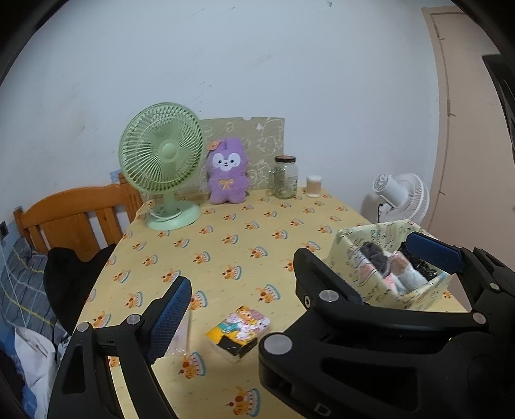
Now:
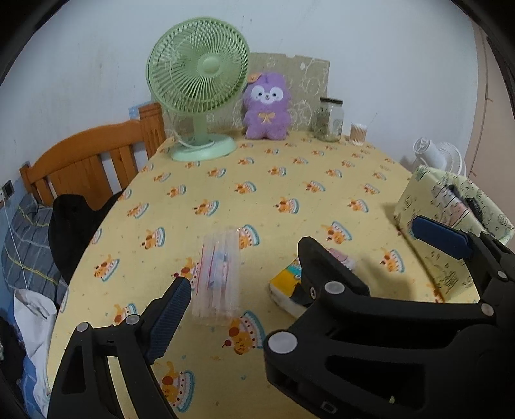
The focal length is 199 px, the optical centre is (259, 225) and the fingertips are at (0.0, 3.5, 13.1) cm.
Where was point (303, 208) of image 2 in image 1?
[244, 274]
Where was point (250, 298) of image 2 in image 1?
[197, 343]
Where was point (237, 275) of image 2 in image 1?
[189, 328]
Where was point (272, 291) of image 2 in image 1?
[208, 339]
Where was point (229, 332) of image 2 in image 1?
[183, 364]
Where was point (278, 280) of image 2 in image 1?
[210, 333]
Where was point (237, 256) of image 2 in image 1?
[190, 315]
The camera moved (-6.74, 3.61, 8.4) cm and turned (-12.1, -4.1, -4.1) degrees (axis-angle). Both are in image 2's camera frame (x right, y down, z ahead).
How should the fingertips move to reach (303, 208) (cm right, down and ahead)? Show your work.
Match in image 1: (244, 274)
Lens distortion: small
Corrected for the turn = (244, 274) rotated by (12.1, 4.1, 4.1) degrees = (257, 230)
Disparity in x = 257 - 303 = -46 px
Pixels from centre = 257 - 259 = -2 px
Depth = (focal length · move right - pixels from centre · move ahead) / disparity = (199 · (-6.74) - (-2) · 8.4) / (-46) = (-1341.26 - (-16.8)) / (-46) = -1324.46 / (-46) = 28.8 cm
Right of the camera = (x - centre x) · depth / focal length = (303 - 259) · 28.8 / 199 = 6.4 cm
Down from the camera = (y - centre y) · depth / focal length = (208 - 225) · 28.8 / 199 = -2.5 cm
Offset = (right, down, depth) - fingertips = (6.4, -2.5, 28.8) - (0.0, 3.5, 13.1) = (6.4, -6.0, 15.7) cm
Between the fingers? no
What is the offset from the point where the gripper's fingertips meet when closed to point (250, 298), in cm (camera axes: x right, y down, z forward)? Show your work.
Match in image 1: (197, 343)
Lens distortion: too large to triangulate
Depth by eye ≈ 17.3 cm
Right of the camera ≈ -0.9 cm
Down from the camera ≈ 6.7 cm
Offset = (right, down, depth) - fingertips = (-0.9, 6.7, 17.3) - (0.0, 3.5, 13.1) = (-0.9, 3.2, 4.2) cm
Between the fingers? no
